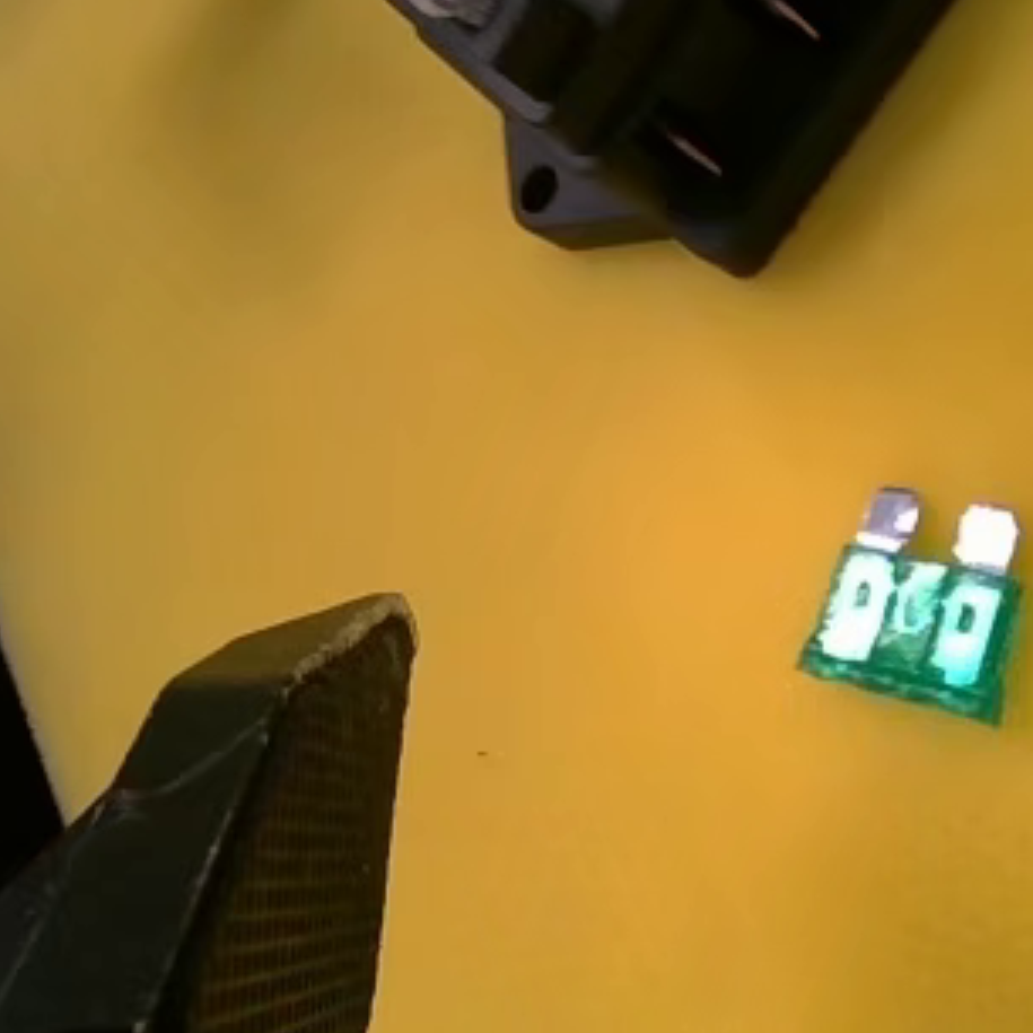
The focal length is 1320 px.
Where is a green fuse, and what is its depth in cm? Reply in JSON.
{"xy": [912, 628], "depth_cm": 11.5}
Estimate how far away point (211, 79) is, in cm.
20.1
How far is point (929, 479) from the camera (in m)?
0.122
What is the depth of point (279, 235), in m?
0.183
